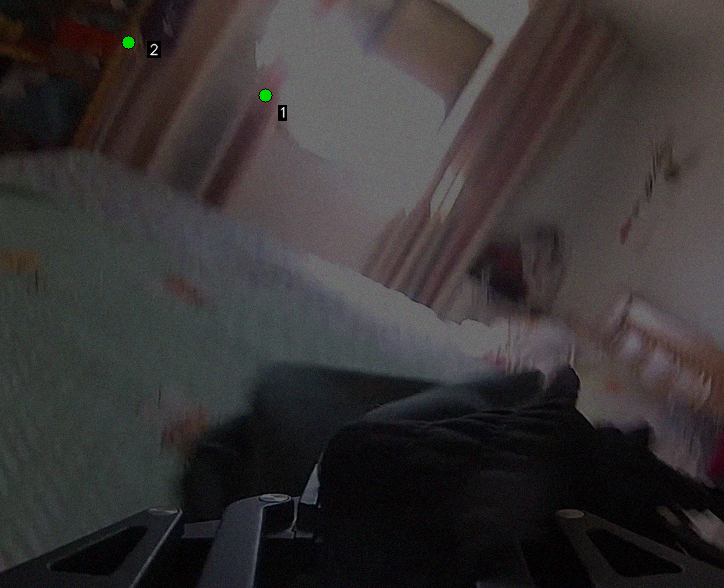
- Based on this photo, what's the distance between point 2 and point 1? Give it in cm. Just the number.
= 73
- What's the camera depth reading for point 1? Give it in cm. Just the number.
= 232
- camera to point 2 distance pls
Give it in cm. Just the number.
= 187
